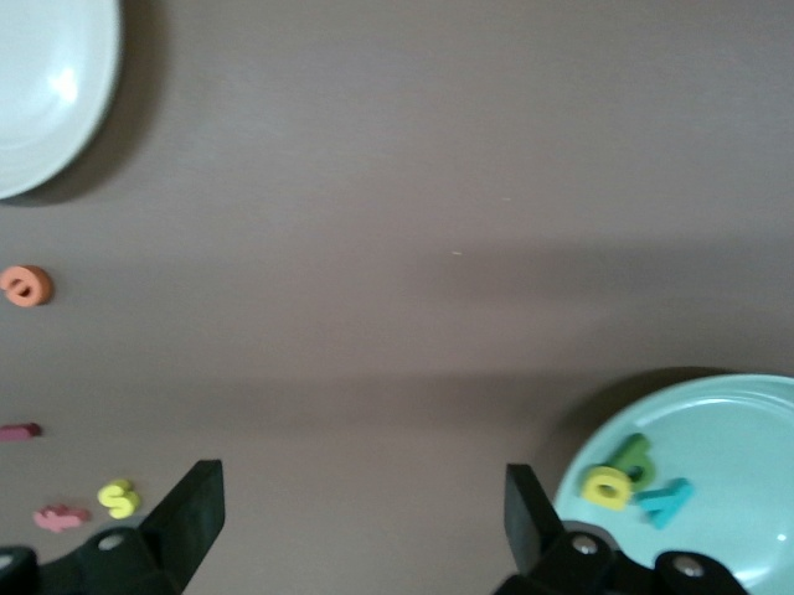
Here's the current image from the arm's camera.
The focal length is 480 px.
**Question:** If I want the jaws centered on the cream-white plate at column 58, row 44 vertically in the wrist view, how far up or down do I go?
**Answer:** up 18.7 centimeters

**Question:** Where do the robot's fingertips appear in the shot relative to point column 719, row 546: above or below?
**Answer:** above

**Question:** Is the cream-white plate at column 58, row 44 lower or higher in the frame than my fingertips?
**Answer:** higher

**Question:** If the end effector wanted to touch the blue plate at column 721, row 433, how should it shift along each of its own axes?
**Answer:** right 19.9 centimeters; down 3.1 centimeters; forward 10.9 centimeters

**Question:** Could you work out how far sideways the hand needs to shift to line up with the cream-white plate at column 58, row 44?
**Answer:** left 17.4 centimeters

